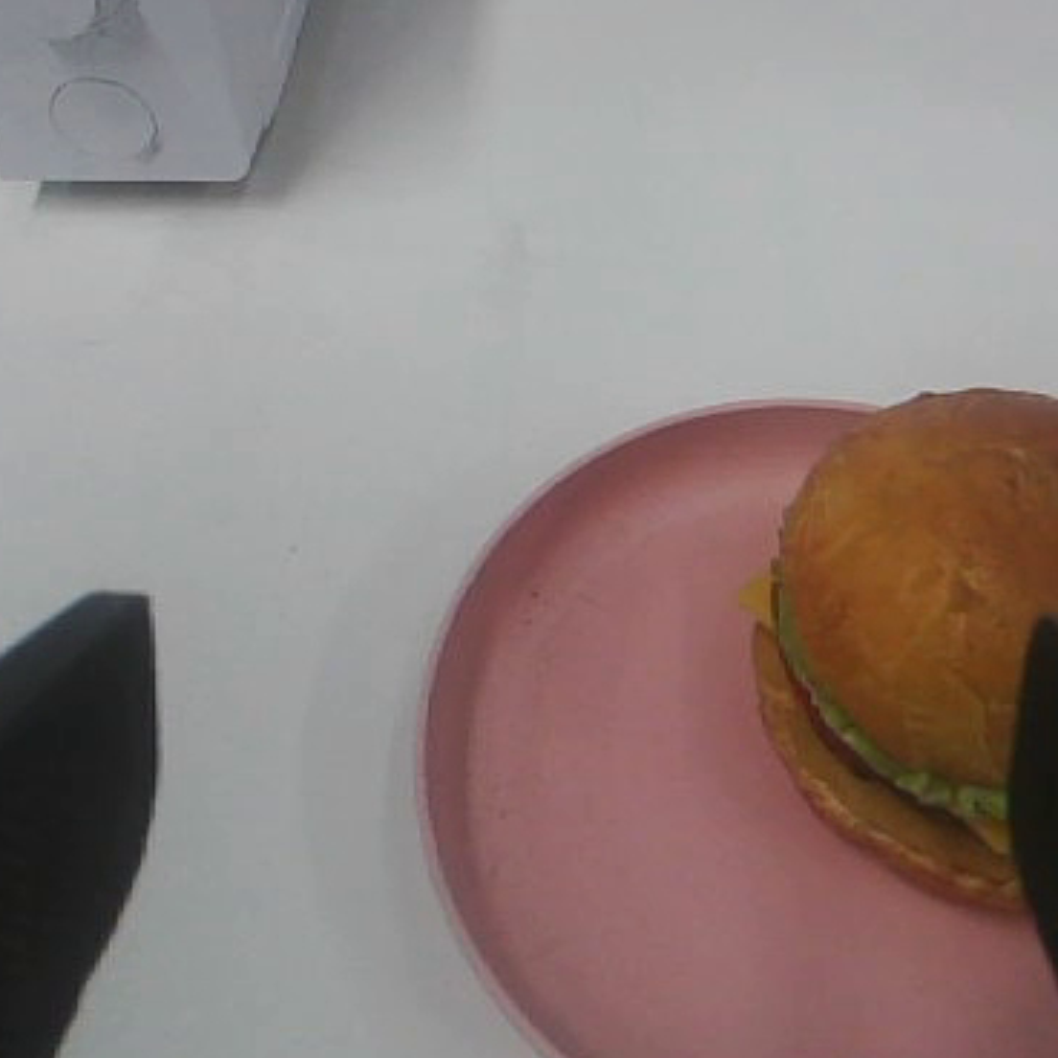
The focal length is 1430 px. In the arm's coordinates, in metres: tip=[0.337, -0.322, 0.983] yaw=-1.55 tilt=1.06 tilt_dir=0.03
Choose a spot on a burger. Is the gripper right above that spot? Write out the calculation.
Burger: pixel (990, 587)
Spot straight below the gripper: below the picture
Error right in the picture ≈ 0.082 m
Error up in the picture ≈ 0.095 m
Picture right, in the arm's axes = (cos(yaw), sin(yaw)) = (cos(-1.55), sin(-1.55)) = (0.021, -1.000)
Picture up, in the arm's axes = (-sin(yaw), cos(yaw)) = (1.000, 0.021)
Move = error right × picture right + error up × picture up = 0.082 × (0.021, -1.000) + 0.095 × (1.000, 0.021) = (0.097, -0.080) m
Goal = tip + move = (0.337, -0.322) + (0.097, -0.080) = (0.434, -0.402) m
Distance to move = √(0.097² + (-0.080)²) = 0.126 m
Lined up (within 0.02 m)? 0.126 ≥ 0.02, so no
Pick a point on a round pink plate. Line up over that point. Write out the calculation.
Round pink plate: pixel (602, 760)
Spot straight below the gripper: below the picture
Error right in the picture ≈ 0.003 m
Error up in the picture ≈ 0.098 m
Picture right, in the arm's axes = (cos(yaw), sin(yaw)) = (cos(-1.55), sin(-1.55)) = (0.021, -1.000)
Picture up, in the arm's axes = (-sin(yaw), cos(yaw)) = (1.000, 0.021)
Move = error right × picture right + error up × picture up = 0.003 × (0.021, -1.000) + 0.098 × (1.000, 0.021) = (0.098, -0.001) m
Goal = tip + move = (0.337, -0.322) + (0.098, -0.001) = (0.435, -0.323) m
Distance to move = √(0.098² + (-0.001)²) = 0.098 m
Lined up before moving (within 0.02 m)? 0.098 ≥ 0.02, so no
